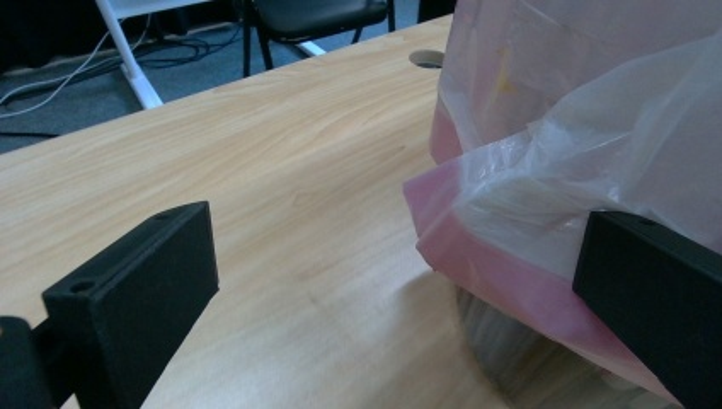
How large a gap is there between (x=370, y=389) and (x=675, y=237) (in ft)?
0.49

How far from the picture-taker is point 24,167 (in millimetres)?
291

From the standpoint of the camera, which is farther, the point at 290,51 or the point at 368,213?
the point at 290,51

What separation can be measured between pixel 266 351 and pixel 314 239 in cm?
7.8

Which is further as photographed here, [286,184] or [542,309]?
[286,184]

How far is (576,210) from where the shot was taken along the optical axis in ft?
0.31

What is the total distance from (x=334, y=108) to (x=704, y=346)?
12.90 inches

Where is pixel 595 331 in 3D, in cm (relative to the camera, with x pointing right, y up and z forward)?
(6.1, -3.3, 9.4)

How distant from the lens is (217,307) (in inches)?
8.34

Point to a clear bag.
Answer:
(588, 128)

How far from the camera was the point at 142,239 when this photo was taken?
70mm

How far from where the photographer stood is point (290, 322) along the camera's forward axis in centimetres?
20.6

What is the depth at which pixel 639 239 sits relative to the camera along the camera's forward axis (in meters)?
0.07

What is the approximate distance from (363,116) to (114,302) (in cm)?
30.9

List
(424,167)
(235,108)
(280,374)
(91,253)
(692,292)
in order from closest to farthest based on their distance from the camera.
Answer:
(692,292) < (280,374) < (91,253) < (424,167) < (235,108)

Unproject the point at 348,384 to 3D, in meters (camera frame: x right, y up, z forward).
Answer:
(-0.005, -0.091, 0.184)

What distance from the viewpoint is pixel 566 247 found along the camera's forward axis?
3.83 inches

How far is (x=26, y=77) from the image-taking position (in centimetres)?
150.3
